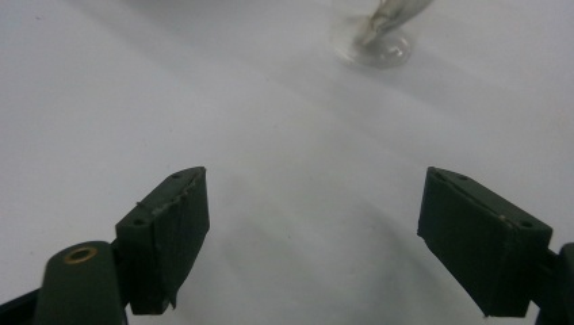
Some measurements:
In the depth comparison of point (43, 57) and point (523, 155), the closer one is point (523, 155).
Relative to the camera, point (57, 73) sits at a depth of 15.6 cm.
Point (284, 192) lies at roughly 12.5 cm from the camera.
Point (283, 69) has a depth from the camera of 16.2 cm.
The estimated depth of point (398, 25) from the camera is 14.0 cm.
Relative to the camera, point (247, 174) sits at a depth of 12.9 cm.
